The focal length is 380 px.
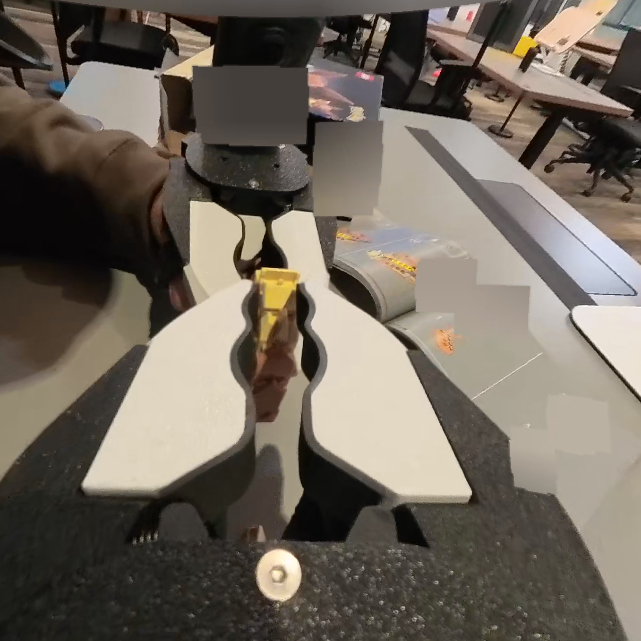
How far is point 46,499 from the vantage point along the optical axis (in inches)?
2.27

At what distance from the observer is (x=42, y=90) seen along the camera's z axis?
2.164 m

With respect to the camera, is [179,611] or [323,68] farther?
[323,68]

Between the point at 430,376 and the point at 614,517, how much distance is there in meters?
0.278

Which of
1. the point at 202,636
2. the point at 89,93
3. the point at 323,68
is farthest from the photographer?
the point at 323,68

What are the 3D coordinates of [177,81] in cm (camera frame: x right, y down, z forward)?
(-17.2, -28.6, 42.8)

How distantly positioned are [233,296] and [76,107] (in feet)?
1.776

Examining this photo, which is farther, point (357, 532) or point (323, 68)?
point (323, 68)

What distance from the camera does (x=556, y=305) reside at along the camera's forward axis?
1.445 feet

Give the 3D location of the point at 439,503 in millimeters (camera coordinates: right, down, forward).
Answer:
(19, 30, 67)

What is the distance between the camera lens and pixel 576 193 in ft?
10.589

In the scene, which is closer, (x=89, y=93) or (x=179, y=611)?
(x=179, y=611)

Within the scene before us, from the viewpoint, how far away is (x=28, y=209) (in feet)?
0.864

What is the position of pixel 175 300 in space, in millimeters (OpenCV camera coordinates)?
(-77, -11, 192)

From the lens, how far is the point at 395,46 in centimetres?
227.3

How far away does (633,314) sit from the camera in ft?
1.506

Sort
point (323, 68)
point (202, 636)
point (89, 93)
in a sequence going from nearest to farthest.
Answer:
point (202, 636)
point (89, 93)
point (323, 68)

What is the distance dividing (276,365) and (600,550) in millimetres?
250

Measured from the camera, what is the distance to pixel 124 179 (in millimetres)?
257

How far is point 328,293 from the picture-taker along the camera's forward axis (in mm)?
120

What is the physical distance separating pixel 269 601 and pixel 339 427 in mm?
33

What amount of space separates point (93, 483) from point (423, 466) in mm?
57

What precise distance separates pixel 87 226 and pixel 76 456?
26.6 cm
